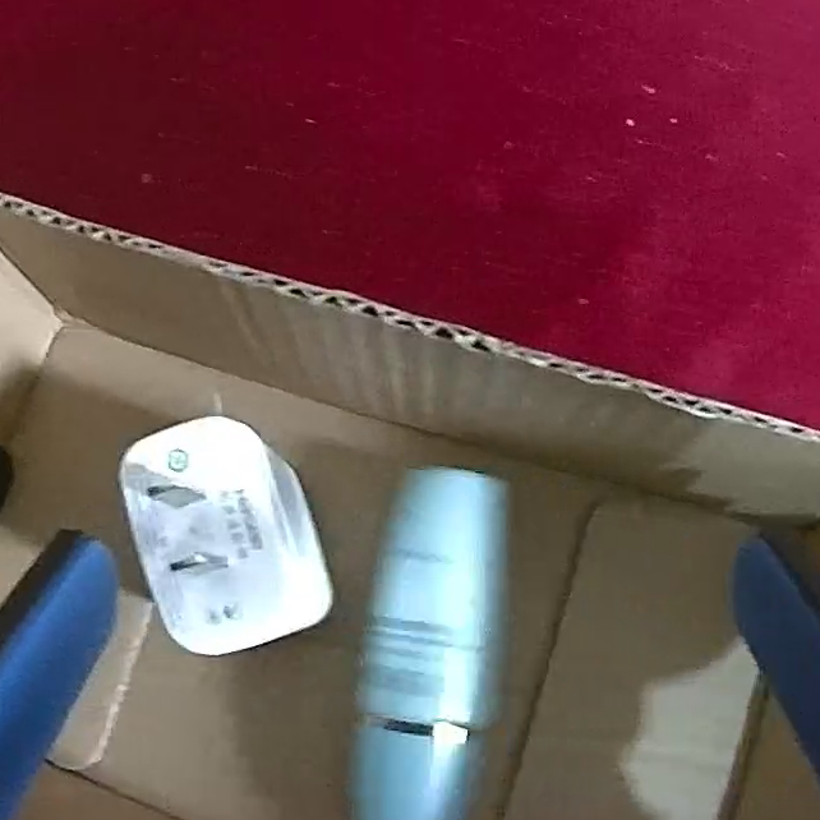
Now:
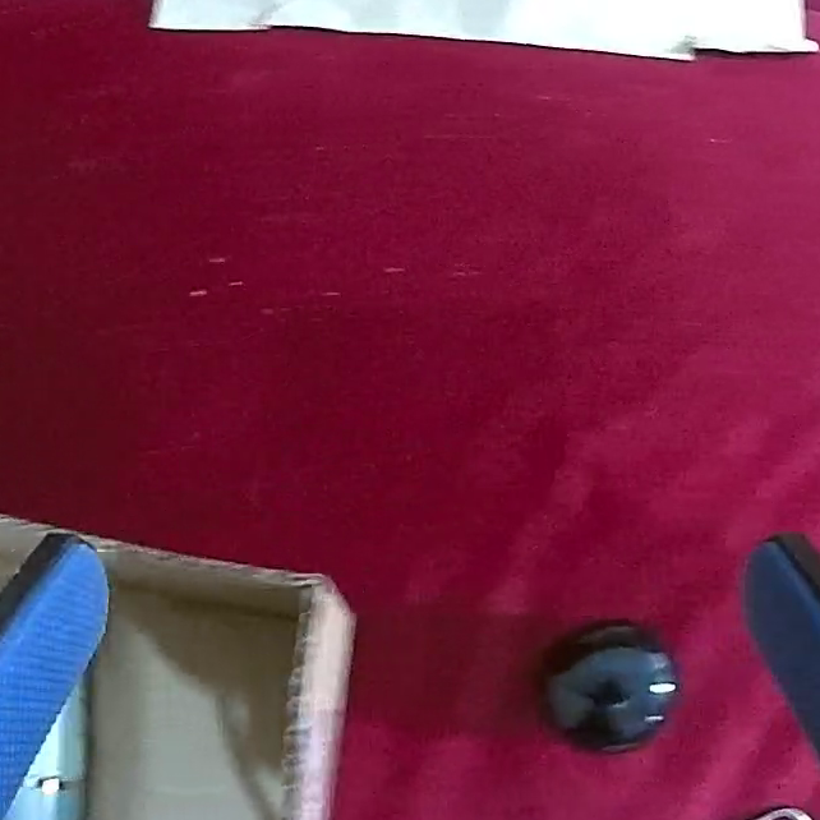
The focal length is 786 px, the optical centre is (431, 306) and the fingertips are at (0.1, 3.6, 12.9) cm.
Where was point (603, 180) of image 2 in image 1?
out of view
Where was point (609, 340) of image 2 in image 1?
out of view
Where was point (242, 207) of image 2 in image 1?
[669, 41]
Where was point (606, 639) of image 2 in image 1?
out of view
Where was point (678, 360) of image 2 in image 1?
out of view
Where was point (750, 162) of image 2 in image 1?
out of view
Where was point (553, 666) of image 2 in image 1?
out of view
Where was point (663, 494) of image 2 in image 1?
out of view
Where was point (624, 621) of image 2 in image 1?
out of view
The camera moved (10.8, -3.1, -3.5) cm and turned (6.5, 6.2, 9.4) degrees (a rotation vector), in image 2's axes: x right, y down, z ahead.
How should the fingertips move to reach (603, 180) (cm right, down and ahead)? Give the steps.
In image 1: out of view, so can't triangulate
Depth by eye: about 28.4 cm
Right of the camera: about 6.4 cm
Down from the camera: about -4.7 cm
From the fingertips = (right, down, depth) - fingertips = (6.4, -4.7, 28.4) - (0.1, 3.6, 12.9) = (6.3, -8.3, 15.5) cm
Would closing now pinch that exact spot? no
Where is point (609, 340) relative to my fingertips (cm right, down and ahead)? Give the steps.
In image 1: out of view, so can't triangulate
Depth by eye: about 25.8 cm
Right of the camera: about 6.0 cm
Down from the camera: about 1.1 cm
From the fingertips = (right, down, depth) - fingertips = (6.0, 1.1, 25.8) - (0.1, 3.6, 12.9) = (5.9, -2.5, 12.9) cm
Would closing now pinch that exact spot? no
